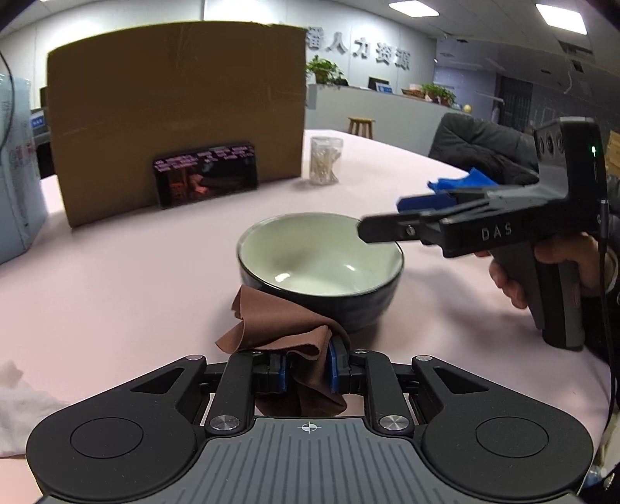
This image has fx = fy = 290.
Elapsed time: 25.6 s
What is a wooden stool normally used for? A stool is normally used for sitting on.
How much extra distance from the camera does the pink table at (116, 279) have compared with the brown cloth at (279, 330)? Around 4.8 inches deeper.
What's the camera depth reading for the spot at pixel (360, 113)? 106.3 inches, roughly.
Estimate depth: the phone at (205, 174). I'd estimate 15.2 inches.
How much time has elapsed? 25.6 seconds have elapsed.
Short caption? Robot gripper holding cloth by a bowl
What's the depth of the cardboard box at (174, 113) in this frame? Roughly 13.0 inches from the viewpoint.
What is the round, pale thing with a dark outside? It is a bowl.
